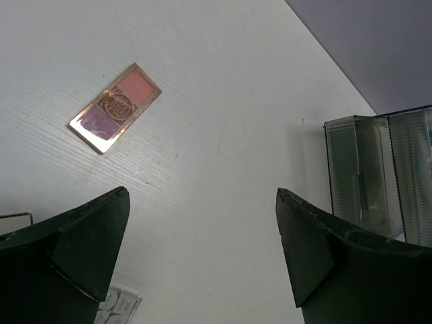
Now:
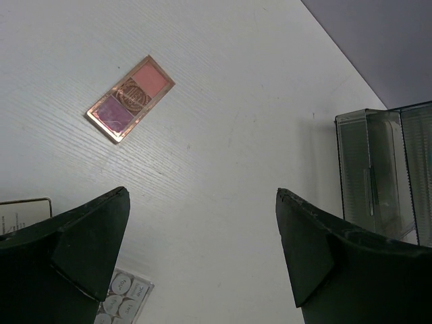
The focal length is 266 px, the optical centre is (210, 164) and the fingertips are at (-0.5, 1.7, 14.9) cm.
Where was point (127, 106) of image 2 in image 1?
[112, 116]
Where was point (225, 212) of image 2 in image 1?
[214, 221]
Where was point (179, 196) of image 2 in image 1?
[167, 206]
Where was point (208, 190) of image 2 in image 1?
[197, 199]
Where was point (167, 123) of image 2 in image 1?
[154, 131]
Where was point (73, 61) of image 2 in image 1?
[55, 69]
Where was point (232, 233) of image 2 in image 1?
[222, 243]
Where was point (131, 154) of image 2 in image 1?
[117, 164]
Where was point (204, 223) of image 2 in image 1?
[194, 232]
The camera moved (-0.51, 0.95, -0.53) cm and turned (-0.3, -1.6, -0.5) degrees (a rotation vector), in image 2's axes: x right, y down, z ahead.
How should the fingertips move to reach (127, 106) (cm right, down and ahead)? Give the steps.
Same point in image 1: (112, 116)
Lens distortion: small
With the camera's turn undone = (112, 116) rotated by (0.3, 1.6, 0.5) degrees = (121, 114)
Parallax in y = 114 - 106 = 8 px, too small to triangulate
Depth ≈ 30.5 cm
Right of the camera = (x - centre x) * depth / focal length = (127 - 210) * 30.5 / 266 = -9.5 cm
Down from the camera = (y - centre y) * depth / focal length = (106 - 164) * 30.5 / 266 = -6.7 cm
From the fingertips = (right, down, depth) - fingertips = (-9.5, -6.7, 30.5) - (-0.5, 1.7, 14.9) = (-9.0, -8.4, 15.6) cm
Is that point where the fingertips would close? no
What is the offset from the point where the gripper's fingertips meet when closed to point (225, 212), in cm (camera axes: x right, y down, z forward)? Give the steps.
Same point in image 1: (214, 221)
Lens distortion: small
With the camera's turn undone = (214, 221) rotated by (0.3, 1.6, 0.5) degrees = (221, 220)
Parallax in y = 220 - 212 = 8 px, too small to triangulate
Depth ≈ 36.6 cm
Right of the camera = (x - centre x) * depth / focal length = (225 - 210) * 36.6 / 266 = 2.1 cm
Down from the camera = (y - centre y) * depth / focal length = (212 - 164) * 36.6 / 266 = 6.6 cm
From the fingertips = (right, down, depth) - fingertips = (2.1, 6.6, 36.6) - (-0.5, 1.7, 14.9) = (2.6, 4.9, 21.7) cm
Is that point where the fingertips would close? no
